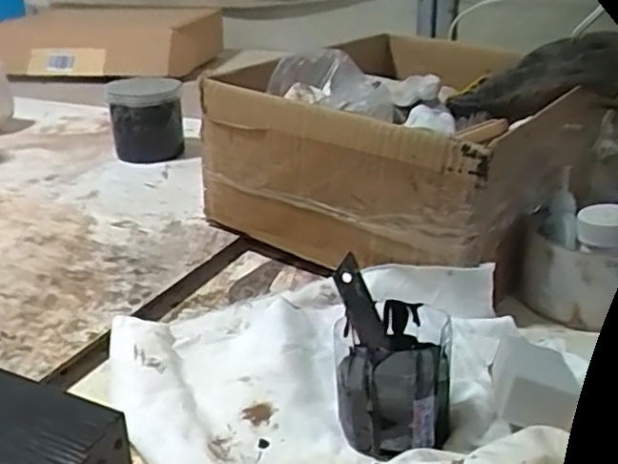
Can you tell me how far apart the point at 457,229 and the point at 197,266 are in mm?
203

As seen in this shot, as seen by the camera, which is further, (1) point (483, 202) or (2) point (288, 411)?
(1) point (483, 202)

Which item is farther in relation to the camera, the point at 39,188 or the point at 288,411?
the point at 39,188

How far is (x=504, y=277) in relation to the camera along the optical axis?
18.38 inches

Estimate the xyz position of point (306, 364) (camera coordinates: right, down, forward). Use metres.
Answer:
(-0.001, 0.079, 0.392)

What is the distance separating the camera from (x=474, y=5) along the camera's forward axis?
3.389 ft

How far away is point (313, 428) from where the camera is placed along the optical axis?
13.73 inches

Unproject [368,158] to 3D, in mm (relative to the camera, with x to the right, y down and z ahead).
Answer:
(40, -50, 446)

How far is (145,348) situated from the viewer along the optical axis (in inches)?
15.50

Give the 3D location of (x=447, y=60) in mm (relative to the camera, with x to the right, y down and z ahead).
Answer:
(154, -190, 731)

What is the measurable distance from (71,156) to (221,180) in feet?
1.04

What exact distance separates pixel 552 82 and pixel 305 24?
87.7 centimetres

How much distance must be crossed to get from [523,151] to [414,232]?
0.297 feet

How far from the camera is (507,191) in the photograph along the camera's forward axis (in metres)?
0.43

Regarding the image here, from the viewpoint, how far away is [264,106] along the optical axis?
1.588ft

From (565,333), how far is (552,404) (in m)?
0.14

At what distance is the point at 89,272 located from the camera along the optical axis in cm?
49.7

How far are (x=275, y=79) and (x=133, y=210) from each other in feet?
0.58

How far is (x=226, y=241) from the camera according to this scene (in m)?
0.55

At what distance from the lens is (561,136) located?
1.695 feet

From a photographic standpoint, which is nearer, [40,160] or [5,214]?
[5,214]

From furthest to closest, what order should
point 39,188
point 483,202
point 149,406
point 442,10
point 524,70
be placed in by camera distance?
point 442,10
point 39,188
point 524,70
point 483,202
point 149,406

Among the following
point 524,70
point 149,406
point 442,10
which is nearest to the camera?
point 149,406
